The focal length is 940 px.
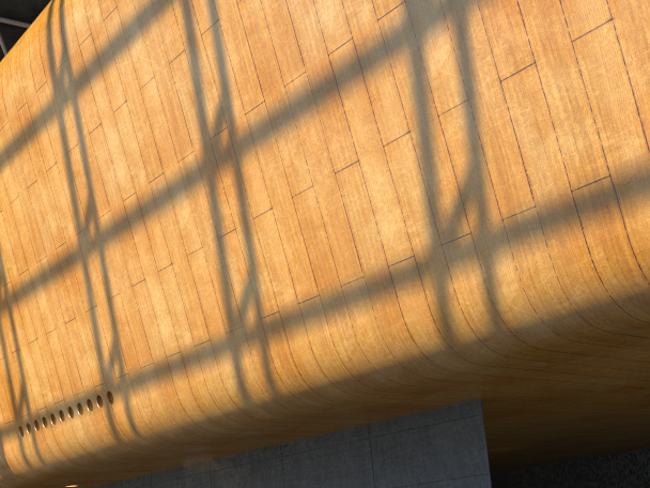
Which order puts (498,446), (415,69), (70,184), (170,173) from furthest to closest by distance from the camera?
(498,446), (70,184), (170,173), (415,69)

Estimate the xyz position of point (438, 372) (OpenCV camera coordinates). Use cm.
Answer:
(92, 103, 755)

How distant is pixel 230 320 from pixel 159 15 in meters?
2.93

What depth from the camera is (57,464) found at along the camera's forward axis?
12.4m

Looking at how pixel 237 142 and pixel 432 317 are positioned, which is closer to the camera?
pixel 432 317

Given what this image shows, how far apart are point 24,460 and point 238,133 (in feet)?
22.5

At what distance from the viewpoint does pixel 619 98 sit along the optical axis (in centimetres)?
588

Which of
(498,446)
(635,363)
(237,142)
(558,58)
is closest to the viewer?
(558,58)

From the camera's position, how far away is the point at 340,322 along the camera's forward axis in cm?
784

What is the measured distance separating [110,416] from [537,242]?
632cm

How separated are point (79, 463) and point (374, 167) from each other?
6848 mm

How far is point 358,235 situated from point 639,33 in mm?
2674

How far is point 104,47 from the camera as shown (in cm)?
1001

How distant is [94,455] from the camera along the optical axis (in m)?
11.6

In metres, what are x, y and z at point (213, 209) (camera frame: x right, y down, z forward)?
(-1.05, -0.32, 8.96)

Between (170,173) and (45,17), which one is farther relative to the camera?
(45,17)

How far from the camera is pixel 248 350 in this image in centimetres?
881

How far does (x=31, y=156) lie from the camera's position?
37.7ft

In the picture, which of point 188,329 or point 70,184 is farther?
point 70,184

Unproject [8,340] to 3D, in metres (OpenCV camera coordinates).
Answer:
(-4.31, 1.30, 12.69)

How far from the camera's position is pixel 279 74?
808 centimetres

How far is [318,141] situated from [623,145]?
271cm

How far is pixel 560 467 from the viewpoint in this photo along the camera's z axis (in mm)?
20573
